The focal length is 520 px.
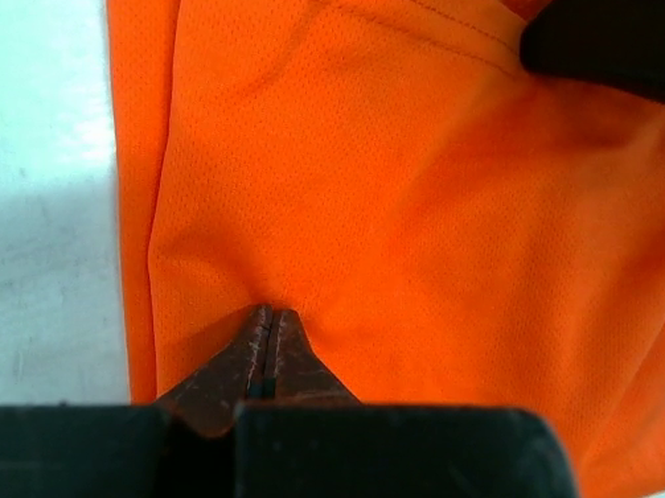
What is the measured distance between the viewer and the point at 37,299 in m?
0.13

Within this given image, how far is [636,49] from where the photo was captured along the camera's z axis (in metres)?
0.14

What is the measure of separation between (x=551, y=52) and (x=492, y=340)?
8.8 centimetres

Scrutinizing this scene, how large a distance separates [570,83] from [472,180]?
0.150ft

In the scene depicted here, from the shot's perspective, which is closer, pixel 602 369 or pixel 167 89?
pixel 167 89

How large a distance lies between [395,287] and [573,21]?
0.291ft

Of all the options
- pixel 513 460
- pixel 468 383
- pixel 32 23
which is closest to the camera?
pixel 513 460

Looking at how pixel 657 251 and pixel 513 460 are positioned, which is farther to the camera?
pixel 657 251

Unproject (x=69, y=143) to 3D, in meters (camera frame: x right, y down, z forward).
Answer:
(-0.067, -0.027, 0.128)

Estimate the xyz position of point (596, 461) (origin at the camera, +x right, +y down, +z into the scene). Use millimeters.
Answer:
(90, 72, 180)

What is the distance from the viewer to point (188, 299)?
0.13 m

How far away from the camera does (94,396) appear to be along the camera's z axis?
13.7 centimetres

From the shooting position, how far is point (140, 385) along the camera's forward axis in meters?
0.14

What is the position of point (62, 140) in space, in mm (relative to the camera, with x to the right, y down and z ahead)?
(-69, -28, 128)

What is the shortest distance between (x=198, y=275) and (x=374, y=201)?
0.175ft

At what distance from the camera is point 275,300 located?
143mm

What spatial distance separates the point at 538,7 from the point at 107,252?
0.476 feet

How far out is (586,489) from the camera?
0.18 m

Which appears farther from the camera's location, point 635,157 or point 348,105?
point 635,157

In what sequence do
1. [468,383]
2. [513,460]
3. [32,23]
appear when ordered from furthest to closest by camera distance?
[468,383] > [32,23] > [513,460]

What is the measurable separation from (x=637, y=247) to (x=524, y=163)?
0.163 feet

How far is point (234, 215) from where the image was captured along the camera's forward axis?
0.13m

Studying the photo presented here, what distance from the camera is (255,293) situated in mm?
141
